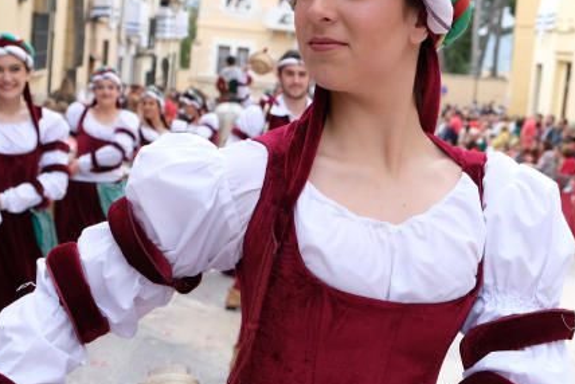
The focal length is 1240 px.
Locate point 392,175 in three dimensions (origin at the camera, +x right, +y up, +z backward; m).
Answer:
(0.19, 0.03, -2.23)

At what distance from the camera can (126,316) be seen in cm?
210

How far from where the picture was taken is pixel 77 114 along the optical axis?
396 inches

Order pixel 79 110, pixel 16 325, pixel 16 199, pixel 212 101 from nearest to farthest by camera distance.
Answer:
pixel 16 325
pixel 16 199
pixel 79 110
pixel 212 101

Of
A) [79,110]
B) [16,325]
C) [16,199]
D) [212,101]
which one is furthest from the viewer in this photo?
[212,101]

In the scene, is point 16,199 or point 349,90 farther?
point 16,199

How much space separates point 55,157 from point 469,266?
16.9 ft

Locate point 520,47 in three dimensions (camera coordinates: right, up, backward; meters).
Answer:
(7.10, 4.39, -37.79)

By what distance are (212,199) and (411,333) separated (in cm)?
40

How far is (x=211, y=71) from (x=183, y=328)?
41942 millimetres

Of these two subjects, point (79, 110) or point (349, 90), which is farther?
point (79, 110)

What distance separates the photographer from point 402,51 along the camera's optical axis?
2209 mm

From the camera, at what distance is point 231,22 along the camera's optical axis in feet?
164

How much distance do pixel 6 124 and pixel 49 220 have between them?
0.66 m

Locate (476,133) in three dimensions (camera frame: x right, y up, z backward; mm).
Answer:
(4057, 1254, -26650)

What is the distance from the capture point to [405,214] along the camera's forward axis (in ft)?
7.13

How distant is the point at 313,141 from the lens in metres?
2.20

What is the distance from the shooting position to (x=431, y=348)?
6.99ft

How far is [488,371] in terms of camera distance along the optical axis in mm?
2076

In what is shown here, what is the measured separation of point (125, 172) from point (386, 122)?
343 inches

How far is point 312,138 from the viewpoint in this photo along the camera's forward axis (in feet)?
7.22

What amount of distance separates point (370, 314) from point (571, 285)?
11763 mm

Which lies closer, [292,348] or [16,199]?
[292,348]
